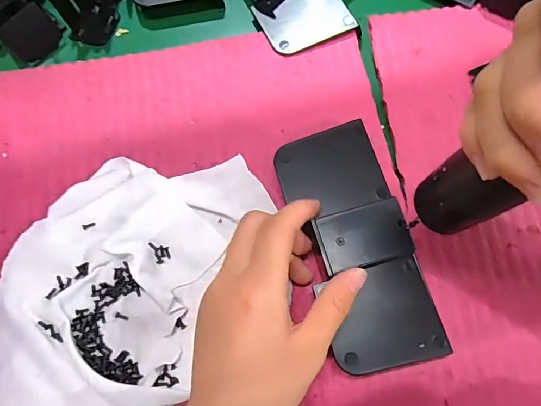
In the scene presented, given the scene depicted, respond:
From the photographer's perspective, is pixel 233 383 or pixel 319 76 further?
pixel 319 76

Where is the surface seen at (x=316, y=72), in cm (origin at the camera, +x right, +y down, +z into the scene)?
(3.8, -10.6, 33.4)

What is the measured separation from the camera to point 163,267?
0.291 m

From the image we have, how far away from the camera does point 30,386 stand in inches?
10.76

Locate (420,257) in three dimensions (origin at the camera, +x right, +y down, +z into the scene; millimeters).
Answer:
(104, 38, 283)

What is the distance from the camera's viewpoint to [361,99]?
324 millimetres

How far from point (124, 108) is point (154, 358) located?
19.0cm

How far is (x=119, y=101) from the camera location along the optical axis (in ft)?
1.109

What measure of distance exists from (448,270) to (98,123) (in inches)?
11.10

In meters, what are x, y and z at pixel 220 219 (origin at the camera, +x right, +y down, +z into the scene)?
(-0.035, 0.012, 0.299)

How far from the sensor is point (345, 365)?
246 millimetres

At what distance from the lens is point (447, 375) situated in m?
0.259

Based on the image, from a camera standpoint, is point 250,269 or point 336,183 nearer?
point 250,269

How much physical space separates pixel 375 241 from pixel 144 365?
168 millimetres

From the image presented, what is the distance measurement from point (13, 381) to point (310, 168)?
0.234 m

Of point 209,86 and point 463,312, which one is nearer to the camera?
point 463,312

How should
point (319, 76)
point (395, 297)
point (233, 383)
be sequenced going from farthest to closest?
point (319, 76) → point (395, 297) → point (233, 383)

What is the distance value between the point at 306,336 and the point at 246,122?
173 mm

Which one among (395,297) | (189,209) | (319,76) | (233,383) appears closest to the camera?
(233,383)

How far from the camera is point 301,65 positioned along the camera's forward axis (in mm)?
337

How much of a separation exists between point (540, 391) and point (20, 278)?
341 millimetres

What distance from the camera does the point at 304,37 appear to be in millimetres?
338

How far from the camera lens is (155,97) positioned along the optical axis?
1.104 feet
